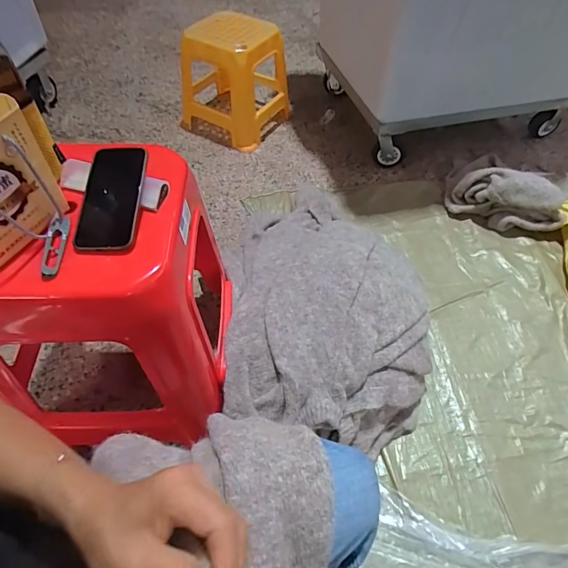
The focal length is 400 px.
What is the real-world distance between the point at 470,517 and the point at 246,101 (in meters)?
1.235

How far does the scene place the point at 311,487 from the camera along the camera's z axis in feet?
1.415

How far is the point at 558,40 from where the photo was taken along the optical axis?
3.569 ft

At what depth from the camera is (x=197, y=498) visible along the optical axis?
0.829ft

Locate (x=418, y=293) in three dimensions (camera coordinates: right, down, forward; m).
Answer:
(0.309, 0.021, 0.914)

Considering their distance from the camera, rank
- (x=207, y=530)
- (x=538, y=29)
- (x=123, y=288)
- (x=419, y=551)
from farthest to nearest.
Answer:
(x=538, y=29) → (x=419, y=551) → (x=123, y=288) → (x=207, y=530)

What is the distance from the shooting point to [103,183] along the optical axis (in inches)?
27.95

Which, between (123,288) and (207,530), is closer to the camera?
(207,530)

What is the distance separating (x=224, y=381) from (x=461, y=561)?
1.745ft

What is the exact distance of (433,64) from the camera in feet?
3.704

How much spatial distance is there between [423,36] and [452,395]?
908mm

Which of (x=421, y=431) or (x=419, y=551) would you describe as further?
(x=421, y=431)

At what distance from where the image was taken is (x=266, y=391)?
763 mm

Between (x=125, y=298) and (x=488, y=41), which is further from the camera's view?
(x=488, y=41)

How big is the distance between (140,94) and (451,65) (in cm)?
104.7

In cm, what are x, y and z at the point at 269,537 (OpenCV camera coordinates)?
(-1.4, 24.5, 39.3)

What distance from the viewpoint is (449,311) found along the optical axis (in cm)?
104.5

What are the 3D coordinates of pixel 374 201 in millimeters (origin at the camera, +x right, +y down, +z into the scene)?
(281, -257, 1236)

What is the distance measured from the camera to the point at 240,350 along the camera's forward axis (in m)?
0.788

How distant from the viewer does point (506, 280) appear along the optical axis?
3.518ft

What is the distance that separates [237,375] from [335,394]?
0.190 meters

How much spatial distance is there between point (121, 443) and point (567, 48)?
1.457 metres

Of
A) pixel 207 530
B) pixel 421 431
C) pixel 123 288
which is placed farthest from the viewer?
pixel 421 431
